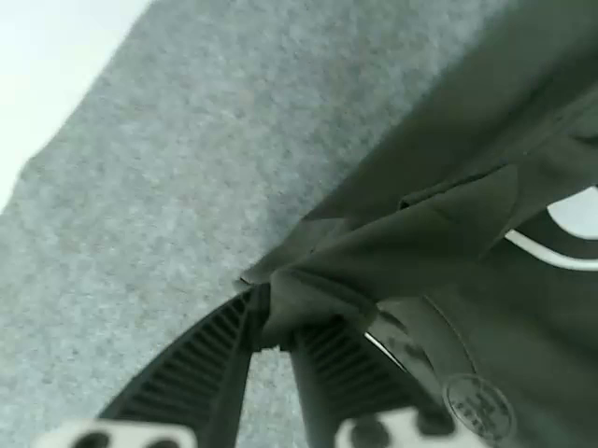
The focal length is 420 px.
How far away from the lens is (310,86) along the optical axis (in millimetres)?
237

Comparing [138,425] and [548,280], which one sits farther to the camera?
[548,280]

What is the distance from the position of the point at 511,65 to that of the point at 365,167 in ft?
0.254

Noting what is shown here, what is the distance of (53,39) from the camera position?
0.272 m

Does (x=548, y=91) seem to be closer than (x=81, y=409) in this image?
Yes

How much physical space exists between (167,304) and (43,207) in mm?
123

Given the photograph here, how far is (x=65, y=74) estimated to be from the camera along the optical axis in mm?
286

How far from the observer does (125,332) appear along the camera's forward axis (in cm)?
28.3

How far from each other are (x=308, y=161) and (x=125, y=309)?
0.520 ft

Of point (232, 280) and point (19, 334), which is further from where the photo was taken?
point (19, 334)

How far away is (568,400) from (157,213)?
239 mm

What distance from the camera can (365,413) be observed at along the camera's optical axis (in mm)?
82

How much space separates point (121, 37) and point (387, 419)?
0.957ft

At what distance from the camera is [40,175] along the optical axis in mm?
306

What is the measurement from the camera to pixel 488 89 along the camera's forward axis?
191 millimetres

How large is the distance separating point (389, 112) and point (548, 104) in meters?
0.073

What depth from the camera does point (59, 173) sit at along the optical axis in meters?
0.300

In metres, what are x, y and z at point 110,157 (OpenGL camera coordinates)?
(-0.126, 0.046, -0.286)

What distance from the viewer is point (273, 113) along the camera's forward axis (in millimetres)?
246

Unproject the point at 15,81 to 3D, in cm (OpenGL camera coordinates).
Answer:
(-18.9, 9.7, -28.4)

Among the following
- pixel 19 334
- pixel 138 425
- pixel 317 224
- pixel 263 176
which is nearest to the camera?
pixel 138 425

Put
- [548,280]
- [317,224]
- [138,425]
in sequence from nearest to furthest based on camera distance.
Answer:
[138,425], [548,280], [317,224]

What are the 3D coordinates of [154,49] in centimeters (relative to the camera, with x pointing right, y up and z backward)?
(-9.1, 11.3, -27.2)
